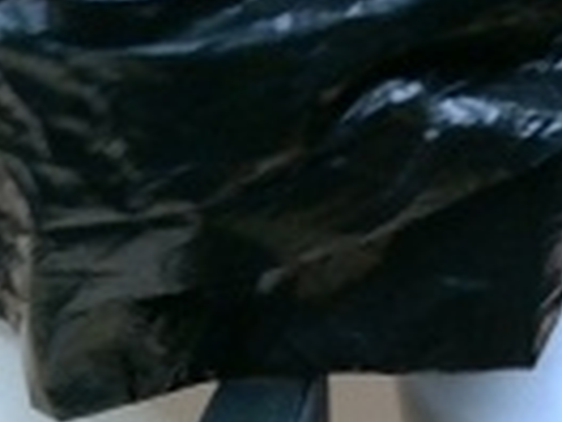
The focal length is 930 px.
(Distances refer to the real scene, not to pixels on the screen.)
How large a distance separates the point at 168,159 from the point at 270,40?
15 millimetres

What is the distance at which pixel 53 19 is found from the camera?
0.266ft

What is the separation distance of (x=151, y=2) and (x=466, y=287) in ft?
0.137

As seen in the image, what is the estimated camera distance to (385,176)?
0.087m

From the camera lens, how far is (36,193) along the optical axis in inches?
3.37

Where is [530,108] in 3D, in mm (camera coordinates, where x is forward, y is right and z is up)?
(86, 23, 10)

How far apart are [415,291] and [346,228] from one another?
10mm

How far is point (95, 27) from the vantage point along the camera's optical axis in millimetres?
81

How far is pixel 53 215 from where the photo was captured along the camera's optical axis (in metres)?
0.085

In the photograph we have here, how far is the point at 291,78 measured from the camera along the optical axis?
8.2 cm

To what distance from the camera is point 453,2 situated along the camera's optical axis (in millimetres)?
82

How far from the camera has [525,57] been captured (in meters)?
0.088

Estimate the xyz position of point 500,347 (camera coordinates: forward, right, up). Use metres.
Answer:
(0.081, 0.020, -0.012)

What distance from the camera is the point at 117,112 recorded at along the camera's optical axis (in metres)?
0.083

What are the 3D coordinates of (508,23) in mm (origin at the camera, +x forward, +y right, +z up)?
(85, 21, 17)
